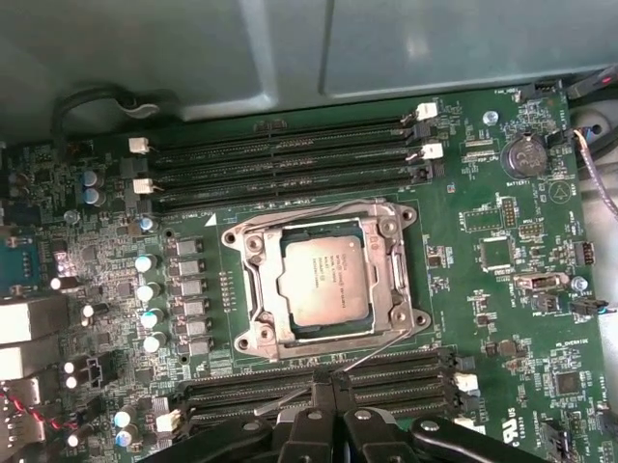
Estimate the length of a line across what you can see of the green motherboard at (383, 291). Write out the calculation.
Actual span ≈ 27.8 cm
Endpoints: (71, 322), (590, 271)
Span in the image = √((590 - 71)² + (322 - 271)²) = 521 px
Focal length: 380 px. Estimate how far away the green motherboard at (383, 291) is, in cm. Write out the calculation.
Distance from the camera = focal length × actual span / span in the image = 380 × 27.8 / 521 = 20.3 cm
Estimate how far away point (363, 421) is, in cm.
10.7
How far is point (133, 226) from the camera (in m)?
0.198
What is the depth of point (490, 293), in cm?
20.3
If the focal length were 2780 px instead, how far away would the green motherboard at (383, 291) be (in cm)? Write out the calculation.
Distance from the camera = focal length × actual span / span in the image = 2780 × 27.8 / 521 = 148.3 cm
